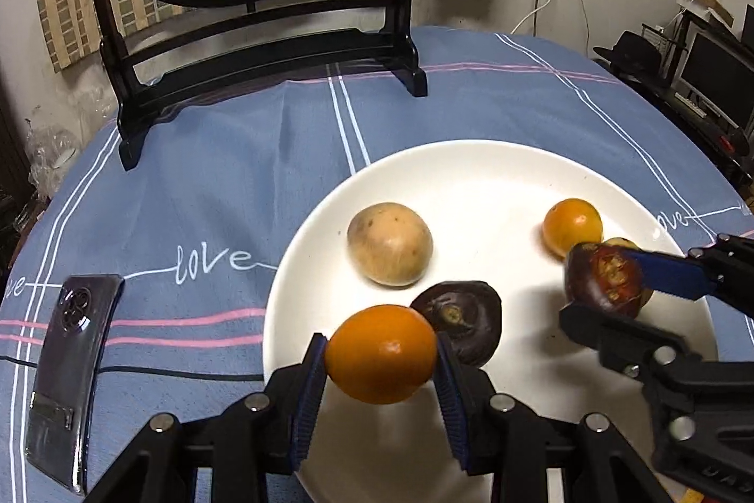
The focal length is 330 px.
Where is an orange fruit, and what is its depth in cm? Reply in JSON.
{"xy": [382, 353], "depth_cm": 9.6}
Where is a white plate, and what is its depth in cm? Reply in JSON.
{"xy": [379, 470], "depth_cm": 11.4}
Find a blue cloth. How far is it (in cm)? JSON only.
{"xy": [198, 225], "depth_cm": 20.0}
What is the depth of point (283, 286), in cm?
14.3
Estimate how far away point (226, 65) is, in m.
0.302
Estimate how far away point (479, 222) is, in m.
0.197
